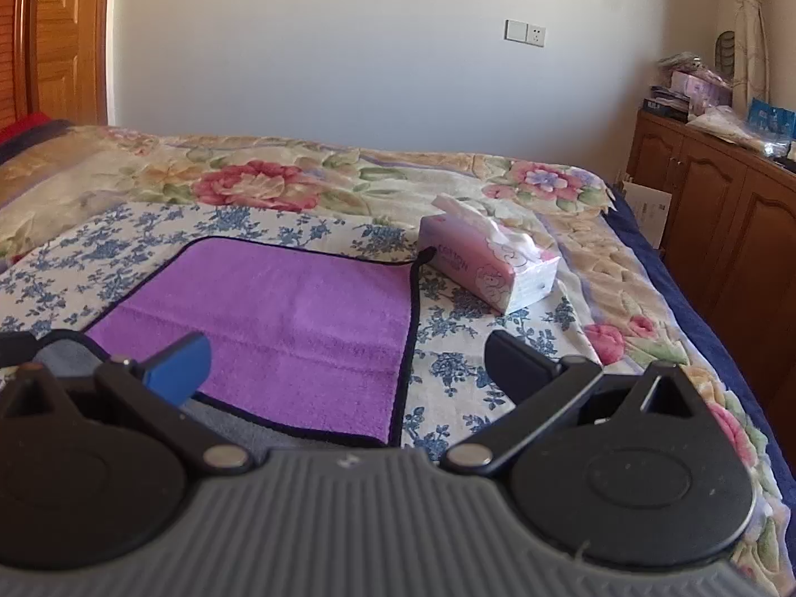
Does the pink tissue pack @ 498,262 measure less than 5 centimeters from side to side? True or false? false
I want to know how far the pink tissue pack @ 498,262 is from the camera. Around 39.7 centimeters.
